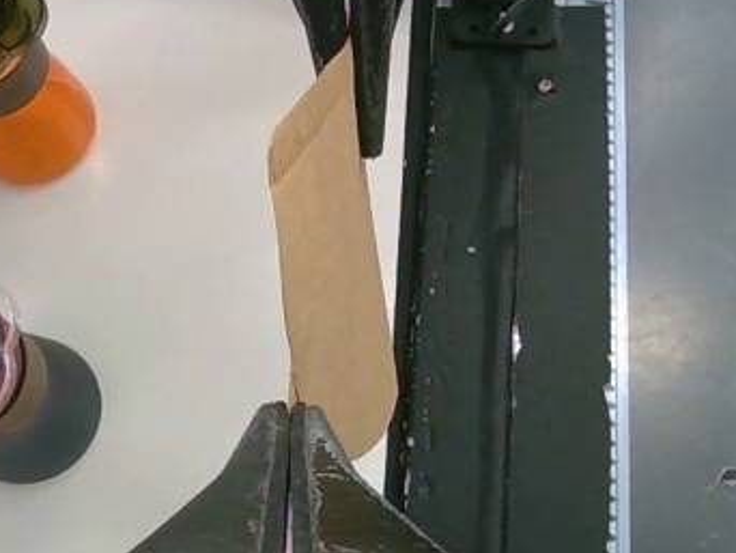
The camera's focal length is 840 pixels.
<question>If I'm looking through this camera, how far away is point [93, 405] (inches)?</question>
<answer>19.5 in</answer>
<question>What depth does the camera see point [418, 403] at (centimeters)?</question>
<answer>50.9 cm</answer>
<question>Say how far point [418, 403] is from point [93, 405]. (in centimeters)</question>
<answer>19.7 cm</answer>
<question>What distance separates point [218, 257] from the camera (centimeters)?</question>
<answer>54.3 cm</answer>
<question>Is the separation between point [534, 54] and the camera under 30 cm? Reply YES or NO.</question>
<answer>NO</answer>
